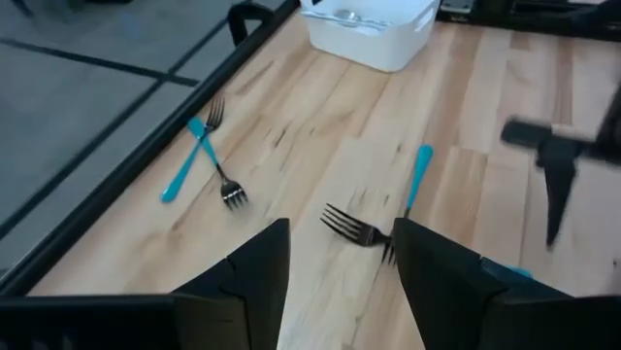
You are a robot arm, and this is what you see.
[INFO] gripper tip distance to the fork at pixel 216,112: 413 millimeters
